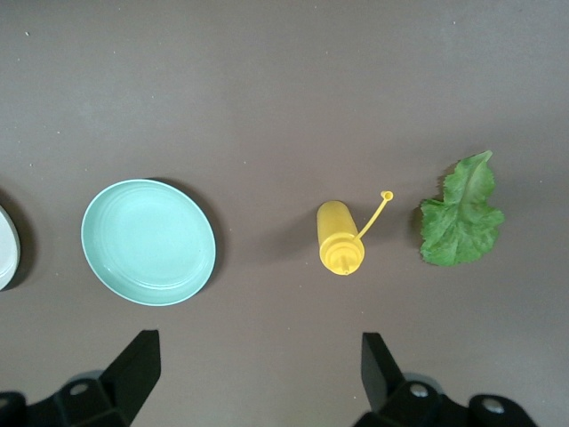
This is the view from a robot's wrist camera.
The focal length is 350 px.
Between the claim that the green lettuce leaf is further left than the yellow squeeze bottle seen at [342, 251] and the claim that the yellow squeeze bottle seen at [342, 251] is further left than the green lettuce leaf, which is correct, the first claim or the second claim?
the second claim
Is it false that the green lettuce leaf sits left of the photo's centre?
yes
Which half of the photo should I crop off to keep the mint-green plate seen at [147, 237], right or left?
right
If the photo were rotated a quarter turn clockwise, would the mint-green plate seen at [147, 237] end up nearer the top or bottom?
top
